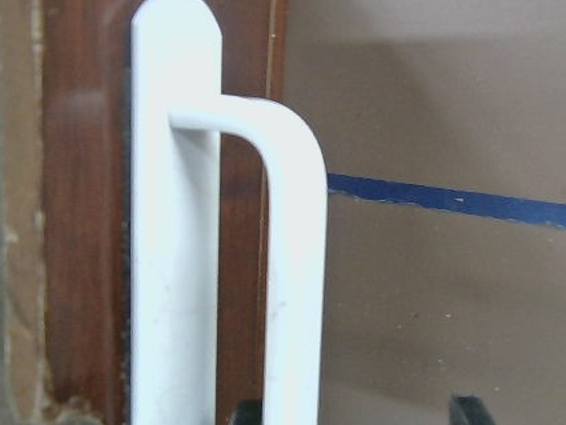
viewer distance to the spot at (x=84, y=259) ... 13.2 cm
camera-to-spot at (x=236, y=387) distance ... 20.5 cm
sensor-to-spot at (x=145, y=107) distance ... 13.6 cm
